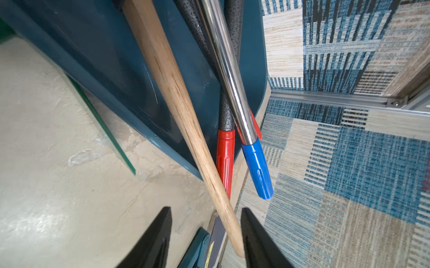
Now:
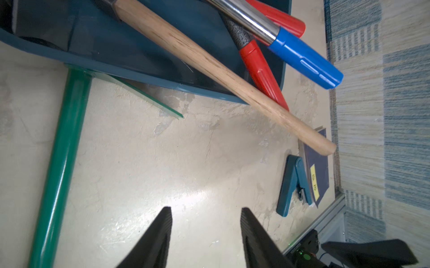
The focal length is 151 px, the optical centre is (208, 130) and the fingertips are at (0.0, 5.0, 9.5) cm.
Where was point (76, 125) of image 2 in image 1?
out of view
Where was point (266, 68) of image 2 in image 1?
[232, 158]
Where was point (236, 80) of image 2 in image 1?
[207, 158]
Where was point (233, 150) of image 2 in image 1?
[156, 212]
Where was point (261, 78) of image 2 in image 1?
[224, 164]
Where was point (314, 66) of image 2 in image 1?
[263, 180]
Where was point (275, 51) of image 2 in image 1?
[245, 152]
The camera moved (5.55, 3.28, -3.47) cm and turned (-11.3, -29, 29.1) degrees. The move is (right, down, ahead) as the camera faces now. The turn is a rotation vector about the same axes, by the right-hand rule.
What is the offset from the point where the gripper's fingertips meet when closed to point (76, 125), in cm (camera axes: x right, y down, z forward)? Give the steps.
Match in image 1: out of view, so can't triangulate
Estimated depth ≈ 17.4 cm
Right of the camera = (x − centre x) × depth / focal length = (76 − 208) × 17.4 / 151 = -15.2 cm
Down from the camera = (y − centre y) × depth / focal length = (125 − 130) × 17.4 / 151 = -0.6 cm
From the fingertips = (right, down, depth) − fingertips = (-15.2, -0.6, 17.4) − (0.0, 5.0, 9.5) = (-15.2, -5.6, 7.9) cm
Would the fingertips close on that exact spot? no
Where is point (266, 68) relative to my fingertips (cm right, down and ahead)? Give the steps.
Match in image 1: (232, 158)
Lens distortion: small
Without the rotation = (232, 158) rotated by (11.3, 29, -29.1) degrees = (328, 90)
Disparity in x = 328 − 266 = 62 px
Pixels from centre = 328 − 208 = 120 px
Depth = (focal length × move right − pixels from centre × move ahead) / disparity = (151 × 5.55 − 120 × (-3.47)) / 62 = (838.05 − (-416.4)) / 62 = 1254.45 / 62 = 20.2 cm
Right of the camera ≈ 7.8 cm
Down from the camera ≈ -7.9 cm
From the fingertips = (right, down, depth) − fingertips = (7.8, -7.9, 20.2) − (0.0, 5.0, 9.5) = (7.8, -12.9, 10.7) cm
Would the fingertips close on that exact spot? no
